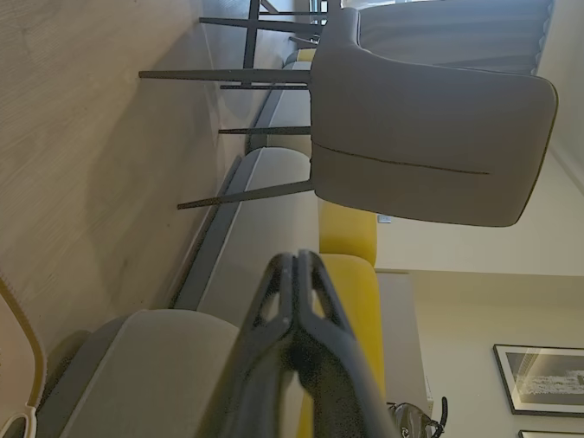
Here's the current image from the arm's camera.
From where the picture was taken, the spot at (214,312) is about 43.4 in away.
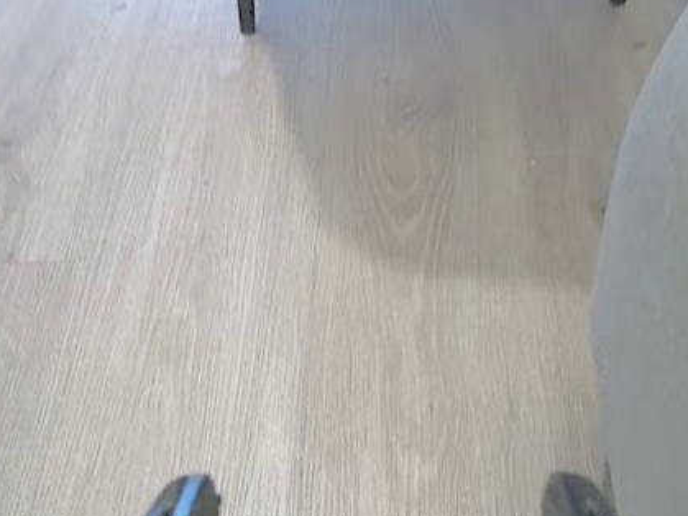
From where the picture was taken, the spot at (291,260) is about 26.5 in away.
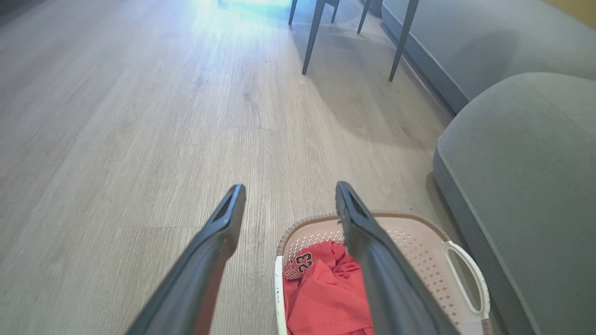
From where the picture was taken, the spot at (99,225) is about 18.3 in away.
